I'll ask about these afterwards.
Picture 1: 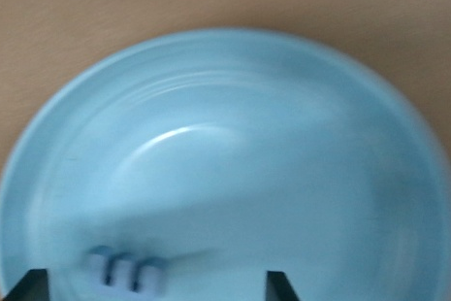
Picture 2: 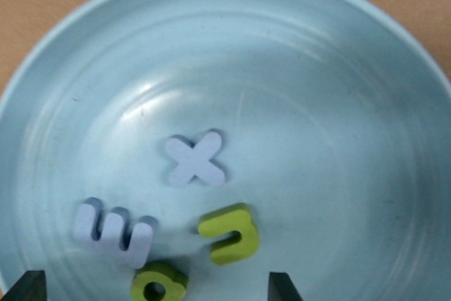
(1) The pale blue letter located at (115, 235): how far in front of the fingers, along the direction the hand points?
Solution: about 10 mm
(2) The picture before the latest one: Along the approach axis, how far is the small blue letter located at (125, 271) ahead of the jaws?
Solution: about 18 mm
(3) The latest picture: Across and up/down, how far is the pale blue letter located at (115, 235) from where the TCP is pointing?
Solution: left by 20 mm and up by 23 mm
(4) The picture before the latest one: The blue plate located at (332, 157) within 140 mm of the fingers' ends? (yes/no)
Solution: yes
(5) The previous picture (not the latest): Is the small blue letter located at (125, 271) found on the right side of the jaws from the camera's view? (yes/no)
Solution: no
